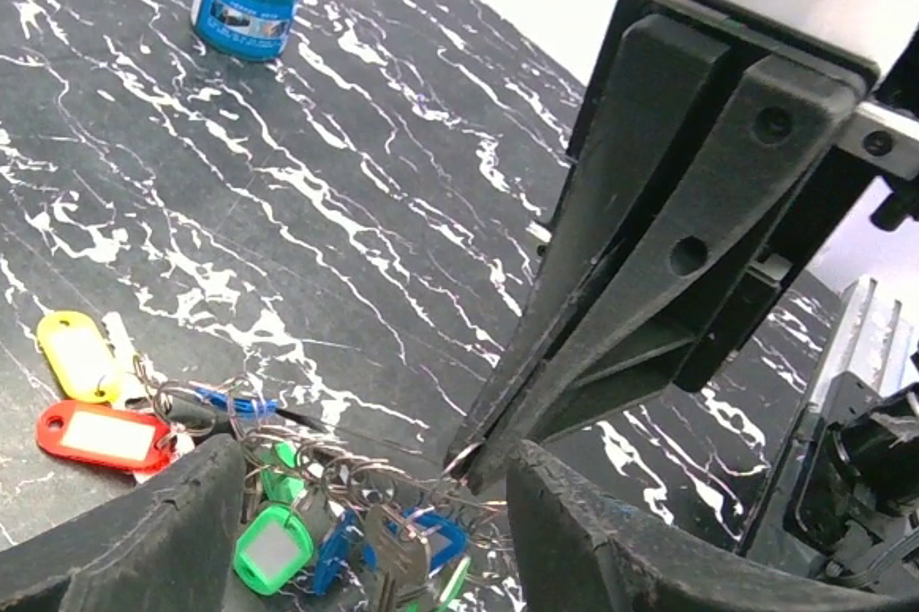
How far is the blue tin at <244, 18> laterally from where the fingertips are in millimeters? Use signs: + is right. -85
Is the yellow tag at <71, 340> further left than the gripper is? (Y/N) Y.
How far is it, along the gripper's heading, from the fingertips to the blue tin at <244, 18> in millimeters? 363
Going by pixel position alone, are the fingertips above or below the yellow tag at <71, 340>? Below.
